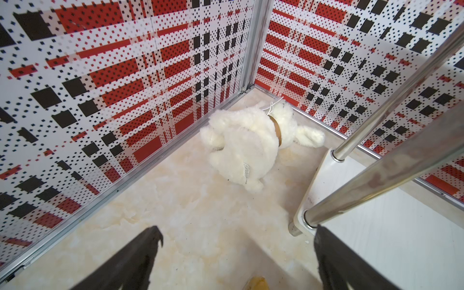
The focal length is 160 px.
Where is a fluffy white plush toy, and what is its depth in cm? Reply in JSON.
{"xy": [243, 135], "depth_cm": 27.9}
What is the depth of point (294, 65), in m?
0.51
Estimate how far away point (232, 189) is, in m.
0.34
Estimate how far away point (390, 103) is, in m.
0.24
